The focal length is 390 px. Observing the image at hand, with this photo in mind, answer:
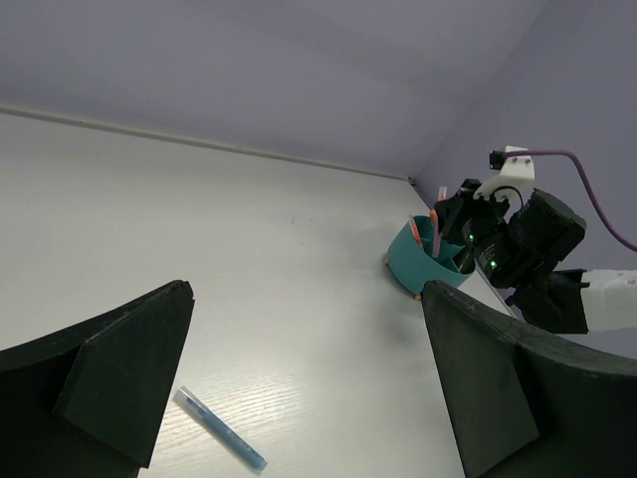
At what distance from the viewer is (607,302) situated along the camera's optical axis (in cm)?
42.6

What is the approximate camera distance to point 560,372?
0.065 m

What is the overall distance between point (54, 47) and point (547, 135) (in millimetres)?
938

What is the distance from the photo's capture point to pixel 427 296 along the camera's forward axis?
0.485ft

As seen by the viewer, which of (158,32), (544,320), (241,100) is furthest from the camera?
(241,100)

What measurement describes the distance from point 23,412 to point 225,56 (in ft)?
2.356

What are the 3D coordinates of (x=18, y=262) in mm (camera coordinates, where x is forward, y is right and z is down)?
(423, -333, 19)

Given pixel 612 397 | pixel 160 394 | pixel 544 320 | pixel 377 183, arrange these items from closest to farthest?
pixel 612 397 < pixel 160 394 < pixel 544 320 < pixel 377 183

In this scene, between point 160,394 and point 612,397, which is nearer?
point 612,397

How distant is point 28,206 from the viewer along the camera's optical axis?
1.567 feet

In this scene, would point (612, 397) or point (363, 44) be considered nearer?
point (612, 397)

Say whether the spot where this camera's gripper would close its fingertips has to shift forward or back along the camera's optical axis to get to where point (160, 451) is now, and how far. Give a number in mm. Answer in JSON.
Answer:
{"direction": "forward", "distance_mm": 211}

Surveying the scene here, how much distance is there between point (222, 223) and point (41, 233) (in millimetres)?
239

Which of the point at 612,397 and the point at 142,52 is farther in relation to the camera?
the point at 142,52

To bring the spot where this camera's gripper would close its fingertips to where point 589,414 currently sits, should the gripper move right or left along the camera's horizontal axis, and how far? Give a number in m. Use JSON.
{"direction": "right", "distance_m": 0.046}

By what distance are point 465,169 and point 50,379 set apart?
3.477 ft

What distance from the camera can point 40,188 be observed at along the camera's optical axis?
1.651ft

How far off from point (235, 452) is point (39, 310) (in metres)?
0.249

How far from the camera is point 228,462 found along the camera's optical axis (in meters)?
0.381

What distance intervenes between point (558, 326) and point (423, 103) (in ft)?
2.136

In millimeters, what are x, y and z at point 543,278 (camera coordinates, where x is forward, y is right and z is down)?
(463, 267, 40)

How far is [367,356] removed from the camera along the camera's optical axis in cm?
56.4

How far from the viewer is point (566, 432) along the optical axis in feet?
0.211

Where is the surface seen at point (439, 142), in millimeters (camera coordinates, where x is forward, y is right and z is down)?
(1068, 325, -280)

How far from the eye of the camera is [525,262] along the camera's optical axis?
46.6 centimetres

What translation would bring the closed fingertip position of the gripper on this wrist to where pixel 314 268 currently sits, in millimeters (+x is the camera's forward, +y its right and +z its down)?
(494, -6, 23)

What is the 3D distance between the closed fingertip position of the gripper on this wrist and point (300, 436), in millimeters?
347
